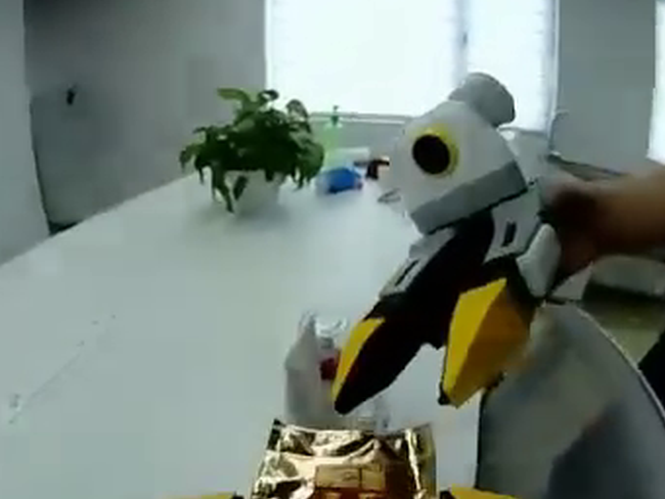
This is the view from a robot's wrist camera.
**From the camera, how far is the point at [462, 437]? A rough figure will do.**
Roughly 41 cm.

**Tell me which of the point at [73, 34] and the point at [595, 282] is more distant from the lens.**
The point at [73, 34].

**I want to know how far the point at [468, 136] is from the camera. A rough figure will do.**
Roughly 21 cm.

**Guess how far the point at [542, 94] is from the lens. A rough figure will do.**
Roughly 212 cm.

